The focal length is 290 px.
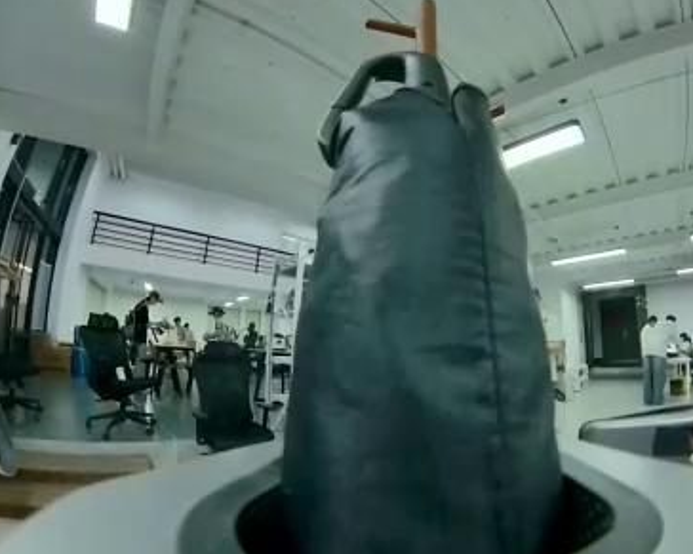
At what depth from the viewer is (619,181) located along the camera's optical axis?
2089 mm

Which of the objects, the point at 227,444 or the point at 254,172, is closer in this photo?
the point at 227,444

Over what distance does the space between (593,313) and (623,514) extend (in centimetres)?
708.6

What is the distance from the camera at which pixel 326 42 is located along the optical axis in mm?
1480

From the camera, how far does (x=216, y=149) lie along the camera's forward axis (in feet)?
8.460

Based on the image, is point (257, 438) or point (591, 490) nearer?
point (591, 490)

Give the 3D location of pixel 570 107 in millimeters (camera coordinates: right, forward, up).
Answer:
(1512, 1493, 1277)

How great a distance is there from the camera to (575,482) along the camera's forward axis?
5.1cm

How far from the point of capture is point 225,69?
1706 millimetres

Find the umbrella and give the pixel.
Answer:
(423, 383)

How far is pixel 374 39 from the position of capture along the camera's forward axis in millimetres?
1412

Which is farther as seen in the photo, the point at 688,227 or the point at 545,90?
the point at 688,227

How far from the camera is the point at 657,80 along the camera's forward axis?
977mm

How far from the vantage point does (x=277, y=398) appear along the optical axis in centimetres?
246.6

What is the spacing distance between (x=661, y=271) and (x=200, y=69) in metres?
7.177

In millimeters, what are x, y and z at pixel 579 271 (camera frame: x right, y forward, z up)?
(4282, 4204, 166)

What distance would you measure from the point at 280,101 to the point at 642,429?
243.4cm

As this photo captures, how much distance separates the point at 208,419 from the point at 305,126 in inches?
92.76
